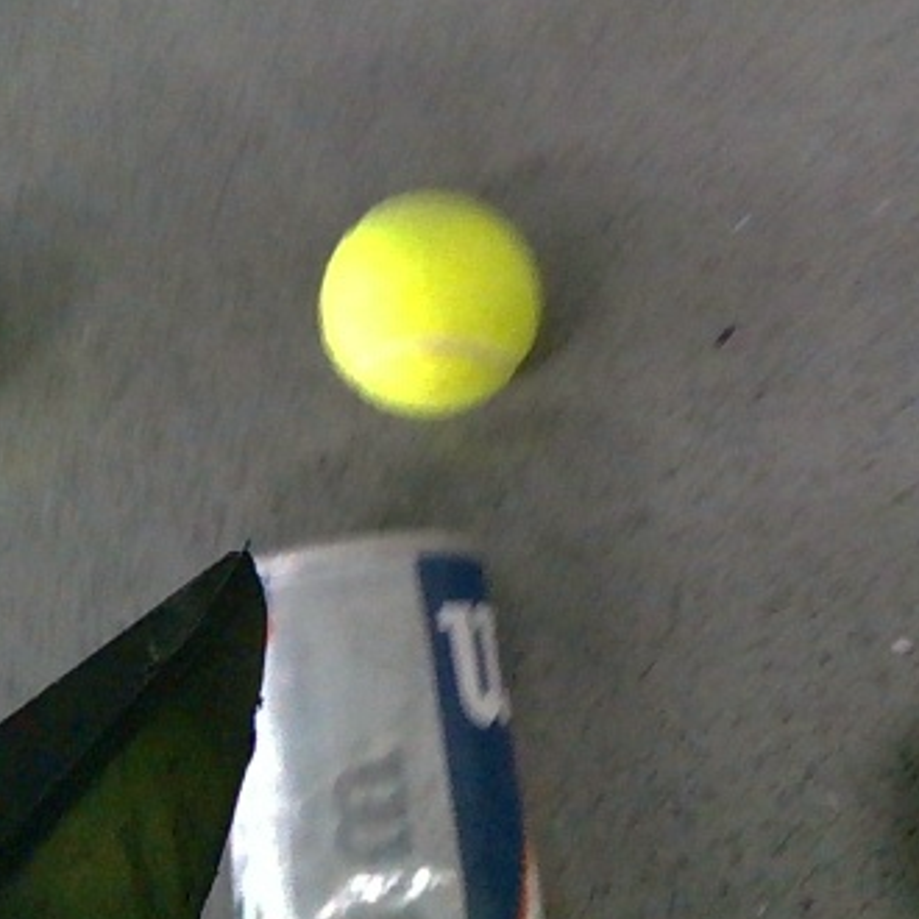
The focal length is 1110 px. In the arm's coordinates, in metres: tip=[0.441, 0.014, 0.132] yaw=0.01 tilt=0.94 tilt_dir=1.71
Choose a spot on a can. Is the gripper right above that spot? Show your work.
Can: pixel (385, 878)
Spot straight below the gripper: (783, 747)
Error right in the picture: about -0.092 m
Error up in the picture: about -0.033 m
Picture right, in the arm's axes = (cos(yaw), sin(yaw)) = (cos(0.01), sin(0.01)) = (1.000, 0.010)
Picture up, in the arm's axes = (-sin(yaw), cos(yaw)) = (-0.010, 1.000)
Move = error right * picture right + error up * picture up = -0.092 * (1.000, 0.010) + (-0.033) * (-0.010, 1.000) = (-0.092, -0.034) m
Target = tip + move = (0.441, 0.014) + (-0.092, -0.034) = (0.349, -0.020) m
Length of the move = sqrt((-0.092)^2 + (-0.034)^2) = 0.098 m
Lined up (within 0.02 m)? 0.098 >= 0.02, so no
